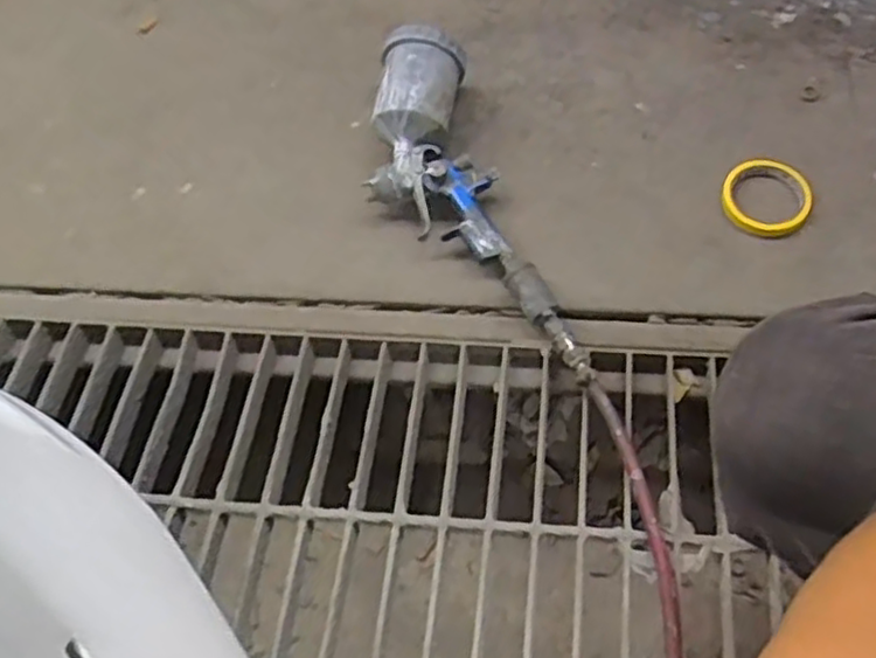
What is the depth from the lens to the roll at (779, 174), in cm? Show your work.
Edges: (719, 199), (814, 199)
Physical span parallel to the image plane ≈ 10.5 cm
Apparent span = 814 - 719 = 95 px
Focal length ≈ 770 px
Depth = focal length * physical span / apparent span = 770 * 10.5 / 95 = 85.1 cm
